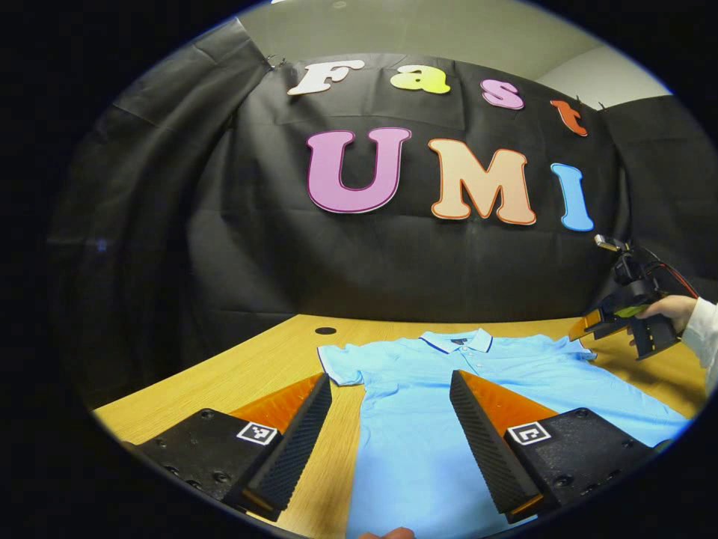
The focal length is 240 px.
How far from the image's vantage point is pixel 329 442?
18.2cm

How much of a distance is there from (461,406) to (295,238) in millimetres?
660

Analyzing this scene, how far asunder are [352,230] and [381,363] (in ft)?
1.383

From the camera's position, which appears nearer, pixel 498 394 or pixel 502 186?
pixel 498 394

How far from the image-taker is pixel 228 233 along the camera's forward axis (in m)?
0.707

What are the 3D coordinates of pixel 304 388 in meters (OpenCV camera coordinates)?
(-0.034, 0.076, 0.118)

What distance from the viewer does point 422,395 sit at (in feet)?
0.868

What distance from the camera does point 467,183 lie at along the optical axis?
608mm

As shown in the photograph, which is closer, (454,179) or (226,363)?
(226,363)

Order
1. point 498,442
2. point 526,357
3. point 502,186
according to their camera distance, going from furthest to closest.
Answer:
point 502,186
point 526,357
point 498,442

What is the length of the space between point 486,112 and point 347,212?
652mm

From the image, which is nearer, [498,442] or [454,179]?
[498,442]

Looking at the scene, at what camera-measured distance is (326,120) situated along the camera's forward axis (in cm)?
65.3

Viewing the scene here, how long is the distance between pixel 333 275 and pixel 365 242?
138mm

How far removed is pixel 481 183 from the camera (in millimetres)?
602

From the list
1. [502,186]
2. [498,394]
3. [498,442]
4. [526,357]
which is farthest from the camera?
[502,186]

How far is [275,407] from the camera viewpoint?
0.308 ft

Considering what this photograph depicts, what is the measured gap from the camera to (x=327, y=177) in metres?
0.661

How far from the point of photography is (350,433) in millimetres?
199

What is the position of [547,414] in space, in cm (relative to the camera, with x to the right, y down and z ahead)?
(8.1, 7.5, 6.2)

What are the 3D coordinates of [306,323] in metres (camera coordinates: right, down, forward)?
(-0.143, 0.162, 0.613)

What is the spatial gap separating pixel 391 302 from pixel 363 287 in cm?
9.2

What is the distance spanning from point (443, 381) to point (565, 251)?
26.18 inches
